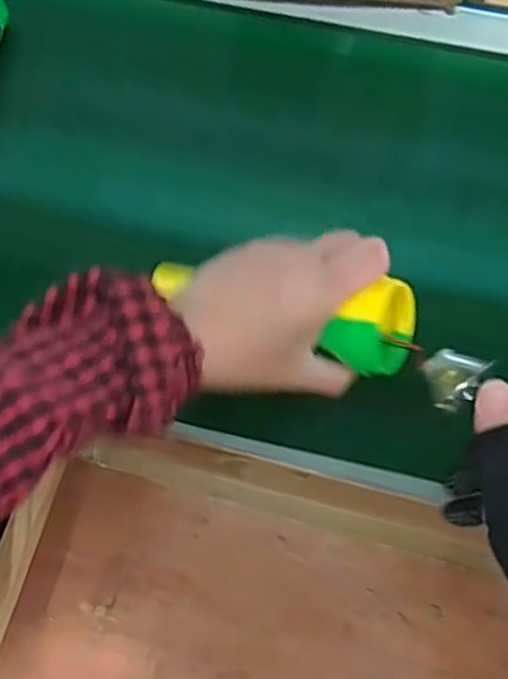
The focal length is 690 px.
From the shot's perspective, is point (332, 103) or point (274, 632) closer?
point (274, 632)

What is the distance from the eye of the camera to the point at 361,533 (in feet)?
1.504

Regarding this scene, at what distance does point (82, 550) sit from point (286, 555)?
0.447 feet

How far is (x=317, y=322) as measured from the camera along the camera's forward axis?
385mm

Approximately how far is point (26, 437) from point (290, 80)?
57.7 centimetres

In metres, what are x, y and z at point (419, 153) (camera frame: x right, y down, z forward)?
(0.142, -0.155, 0.659)

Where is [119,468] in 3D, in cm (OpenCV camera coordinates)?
(-9.3, 8.9, 46.4)

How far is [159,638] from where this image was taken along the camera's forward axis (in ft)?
1.369

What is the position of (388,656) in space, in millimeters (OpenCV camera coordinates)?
(87, 203, 419)

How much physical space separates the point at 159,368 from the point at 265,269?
8.3cm

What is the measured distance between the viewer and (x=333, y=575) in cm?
44.5

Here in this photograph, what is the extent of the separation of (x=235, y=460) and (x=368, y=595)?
4.96 inches

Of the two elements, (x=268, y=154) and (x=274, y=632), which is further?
(x=268, y=154)

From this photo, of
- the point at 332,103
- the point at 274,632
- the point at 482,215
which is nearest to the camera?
the point at 274,632

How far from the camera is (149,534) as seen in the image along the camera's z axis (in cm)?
44.8

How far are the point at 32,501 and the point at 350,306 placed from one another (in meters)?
0.237

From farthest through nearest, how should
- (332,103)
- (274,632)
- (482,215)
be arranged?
1. (332,103)
2. (482,215)
3. (274,632)

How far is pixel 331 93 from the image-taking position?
0.791 m

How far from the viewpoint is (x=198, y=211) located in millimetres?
822

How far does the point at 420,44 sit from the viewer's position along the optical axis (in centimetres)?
74.9

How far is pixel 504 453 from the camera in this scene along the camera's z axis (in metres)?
0.334

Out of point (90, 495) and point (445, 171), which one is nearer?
point (90, 495)

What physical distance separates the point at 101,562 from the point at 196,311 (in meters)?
0.183
